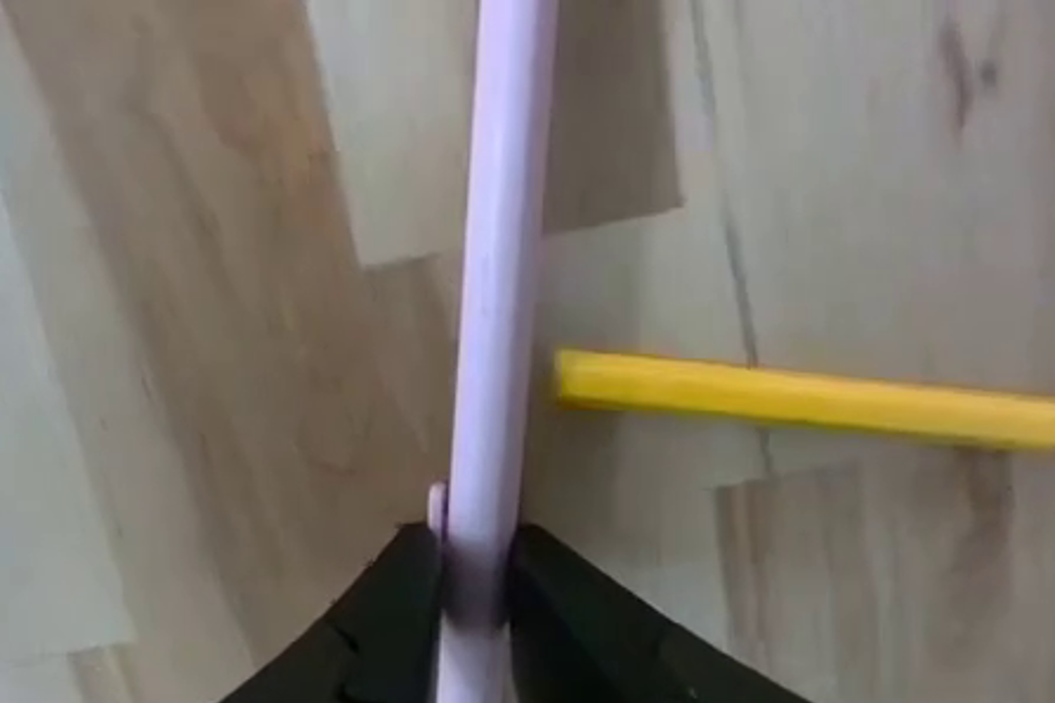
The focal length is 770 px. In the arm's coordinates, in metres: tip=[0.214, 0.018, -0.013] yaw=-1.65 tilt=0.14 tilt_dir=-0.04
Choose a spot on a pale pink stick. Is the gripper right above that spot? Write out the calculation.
Pale pink stick: at (482, 626)
Going straight down, the gripper lands at: (486, 564)
Offset right in the image ≈ -0.001 m
Offset up in the image ≈ -0.007 m
Image right, in the arm's axes = (cos(yaw), sin(yaw)) = (cos(-1.65), sin(-1.65)) = (-0.079, -0.997)
Image up, in the arm's axes = (-sin(yaw), cos(yaw)) = (0.997, -0.079)
Move = offset right × image right + offset up × image up = -0.001 × (-0.079, -0.997) + (-0.007) × (0.997, -0.079) = (-0.007, 0.002) m
Target = tip + move = (0.214, 0.018) + (-0.007, 0.002) = (0.207, 0.020) m
Length of the move = √((-0.007)² + 0.002²) = 0.007 m
Lined up (within 0.02 m)? 0.007 < 0.02, so yes
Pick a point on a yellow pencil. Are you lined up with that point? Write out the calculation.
Yellow pencil: at (617, 380)
Going straight down, the gripper lands at: (486, 564)
Offset right in the image ≈ 0.017 m
Offset up in the image ≈ 0.026 m
Image right, in the arm's axes = (cos(yaw), sin(yaw)) = (cos(-1.65), sin(-1.65)) = (-0.079, -0.997)
Image up, in the arm's axes = (-sin(yaw), cos(yaw)) = (0.997, -0.079)
Move = offset right × image right + offset up × image up = 0.017 × (-0.079, -0.997) + 0.026 × (0.997, -0.079) = (0.025, -0.019) m
Target = tip + move = (0.214, 0.018) + (0.025, -0.019) = (0.239, -0.001) m
Length of the move = √(0.025² + (-0.019)²) = 0.031 m
Lined up (within 0.02 m)? 0.031 ≥ 0.02, so no
